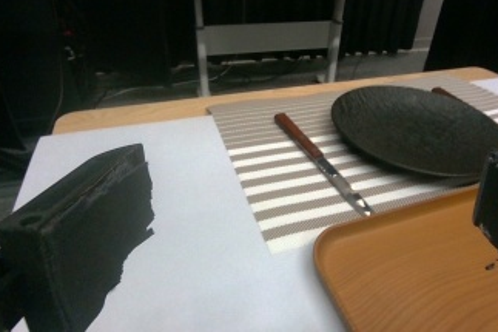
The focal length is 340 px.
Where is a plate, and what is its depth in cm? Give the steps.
Position in the image: (410, 127)
Edge pixels: (331, 108), (491, 149)
Size in pixels = √((491 - 331)² + (149 - 108)²) = 165 px
Real size ≈ 19.0 cm
Depth = focal length · real size / size in pixels = 340 · 19.0 / 165 = 39.2 cm
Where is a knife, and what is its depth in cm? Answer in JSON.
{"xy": [286, 124], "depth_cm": 41.3}
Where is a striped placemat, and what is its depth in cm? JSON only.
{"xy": [298, 204], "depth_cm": 31.0}
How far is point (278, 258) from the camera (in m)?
0.26
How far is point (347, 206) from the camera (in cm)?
31.1
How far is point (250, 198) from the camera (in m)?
0.31
